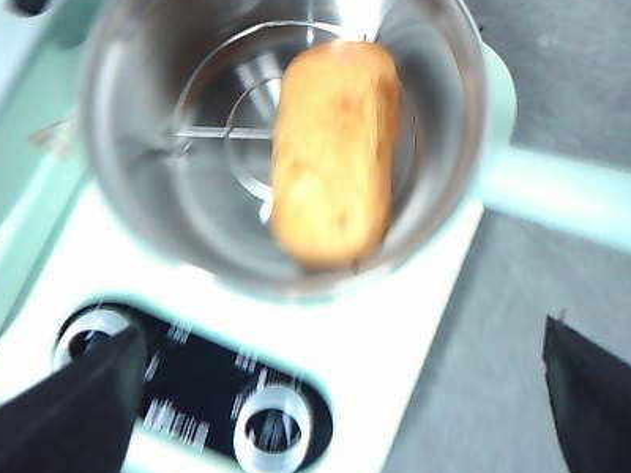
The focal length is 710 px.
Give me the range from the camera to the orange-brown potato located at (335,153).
About 10.4 inches.
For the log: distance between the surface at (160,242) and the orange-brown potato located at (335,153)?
About 2.8 inches.
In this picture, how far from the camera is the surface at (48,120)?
About 12.6 inches.
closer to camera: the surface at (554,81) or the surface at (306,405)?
The surface at (306,405).
